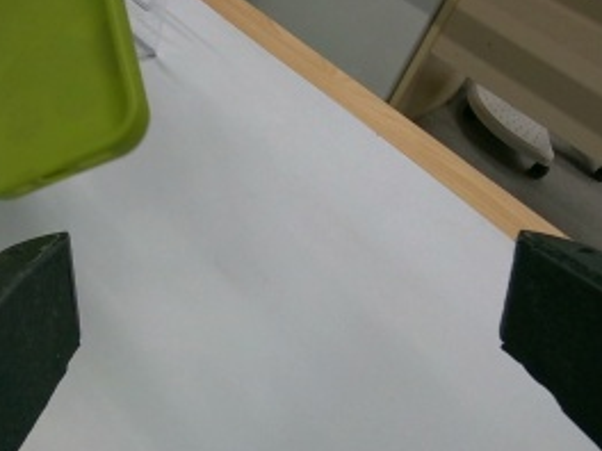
What depth does the camera see pixel (x=420, y=404) at? A rough figure will do. Roughly 26 centimetres.
how far is pixel (x=302, y=338) from pixel (x=163, y=124) in real life
A rough figure will do. Roughly 18 centimetres.
Order pixel (x=391, y=67) and pixel (x=10, y=183) by distance to the camera: which is closest? Pixel (x=10, y=183).
Please tell me the depth of pixel (x=302, y=338) as seen from the camera. A rough figure will do. Roughly 27 centimetres.
Compared to pixel (x=334, y=324), how much farther from the lens is pixel (x=163, y=124)? A rough figure will do. Roughly 7 centimetres.
What's the distance from my viewpoint to pixel (x=19, y=226)? A rough figure will do. Roughly 25 centimetres.
How far is pixel (x=10, y=183) to pixel (x=391, y=67)? A rough figure will do. Roughly 147 centimetres.
